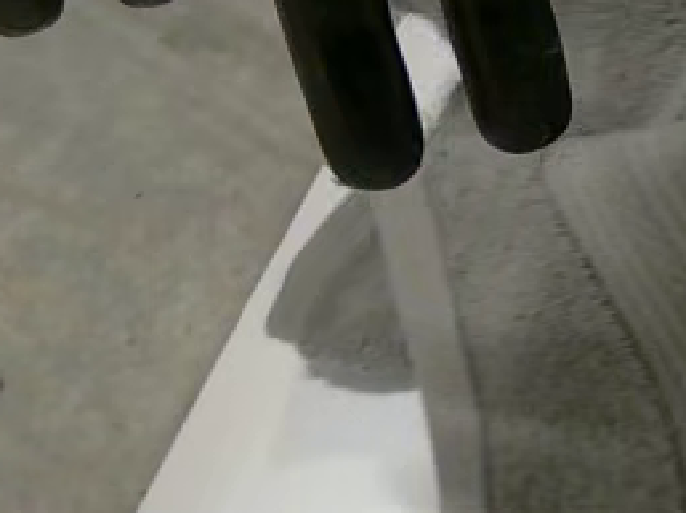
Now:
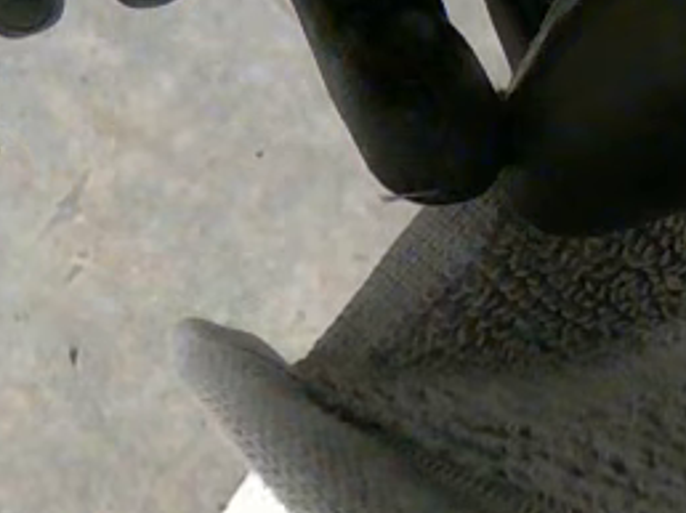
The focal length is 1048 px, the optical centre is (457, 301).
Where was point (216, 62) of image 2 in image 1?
[88, 124]
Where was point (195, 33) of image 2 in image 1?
[72, 102]
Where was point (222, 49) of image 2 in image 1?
[91, 112]
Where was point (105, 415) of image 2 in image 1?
[33, 432]
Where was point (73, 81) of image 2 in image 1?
out of view
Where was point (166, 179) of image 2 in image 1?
[58, 229]
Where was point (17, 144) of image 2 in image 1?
out of view
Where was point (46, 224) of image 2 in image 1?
out of view
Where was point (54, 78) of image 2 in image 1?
out of view
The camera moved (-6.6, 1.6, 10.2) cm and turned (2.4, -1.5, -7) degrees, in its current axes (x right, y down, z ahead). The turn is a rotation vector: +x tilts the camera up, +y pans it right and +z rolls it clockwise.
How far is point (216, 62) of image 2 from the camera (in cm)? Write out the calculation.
Same point in image 1: (88, 124)
Lens distortion: small
With the camera's turn undone = (88, 124) rotated by (-2.4, 1.5, 7) degrees = (142, 129)
Shift in x = 142 - 216 = -74 px
Pixels from centre = 142 - 457 = -315 px
Depth = (focal length × move right - pixels from centre × move ahead) / shift = (1048 × (-6.6) - (-315) × 10.2) / (-74) = (-6916.8 - (-3213)) / (-74) = -3703.8 / (-74) = 50.1 cm
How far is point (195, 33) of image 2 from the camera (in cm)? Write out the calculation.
Same point in image 1: (72, 102)
Lens distortion: small
With the camera's turn undone = (72, 102) rotated by (-2.4, 1.5, 7) degrees = (130, 106)
Shift in y = 106 - 33 = 73 px
Pixels from centre = 106 - 301 = -195 px
Depth = (focal length × move down - pixels from centre × move ahead) / shift = (1048 × 1.6 - (-195) × 10.2) / 73 = (1676.8 - (-1989)) / 73 = 3665.8 / 73 = 50.2 cm
